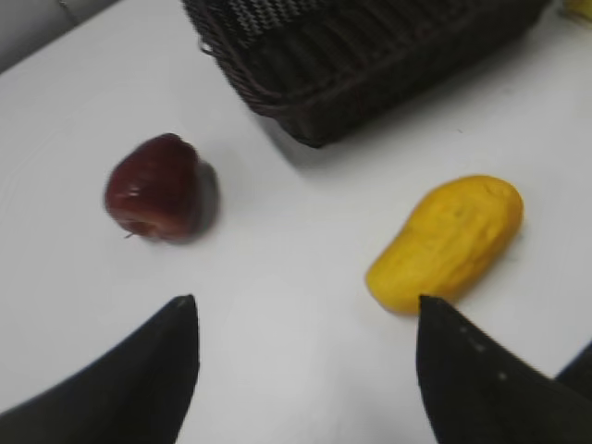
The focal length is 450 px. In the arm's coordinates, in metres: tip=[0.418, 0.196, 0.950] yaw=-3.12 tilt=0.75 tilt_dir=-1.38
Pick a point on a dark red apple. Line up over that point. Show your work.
Dark red apple: at (158, 188)
Spot straight below the gripper: (346, 366)
Offset right in the picture ≈ -0.128 m
Offset up in the picture ≈ 0.118 m
Picture right, in the arm's axes = (cos(yaw), sin(yaw)) = (cos(-3.12), sin(-3.12)) = (-1.000, -0.022)
Picture up, in the arm's axes = (-sin(yaw), cos(yaw)) = (0.022, -1.000)
Move = offset right × picture right + offset up × picture up = -0.128 × (-1.000, -0.022) + 0.118 × (0.022, -1.000) = (0.131, -0.115) m
Goal = tip + move = (0.418, 0.196) + (0.131, -0.115) = (0.549, 0.081) m
Distance to move = √(0.131² + (-0.115)²) = 0.174 m
Lined up before the move (within 0.02 m)? 0.174 ≥ 0.02, so no
